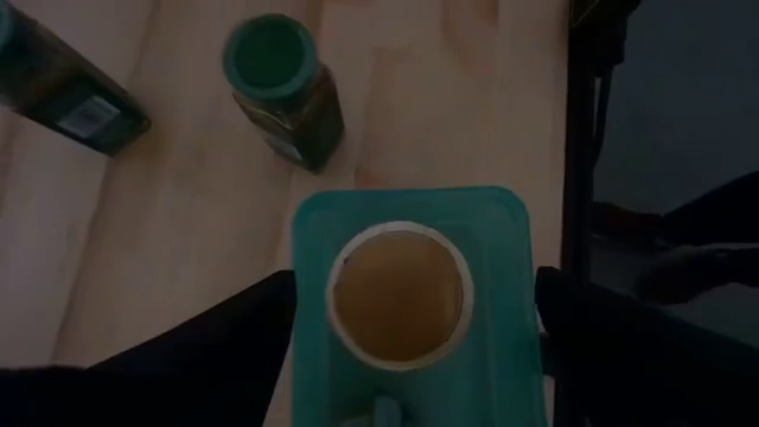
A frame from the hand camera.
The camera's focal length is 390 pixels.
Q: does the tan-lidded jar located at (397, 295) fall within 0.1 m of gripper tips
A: Yes
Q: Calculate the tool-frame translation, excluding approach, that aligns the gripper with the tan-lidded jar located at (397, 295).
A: 0.004 m left; 0.030 m down
